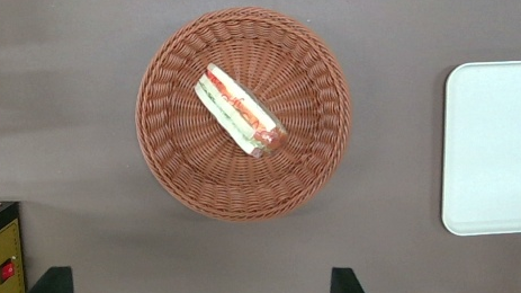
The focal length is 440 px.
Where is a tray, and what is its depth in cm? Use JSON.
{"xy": [519, 150], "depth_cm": 63.3}
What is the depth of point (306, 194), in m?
0.581
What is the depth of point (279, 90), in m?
0.604
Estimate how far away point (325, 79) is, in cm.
56.7
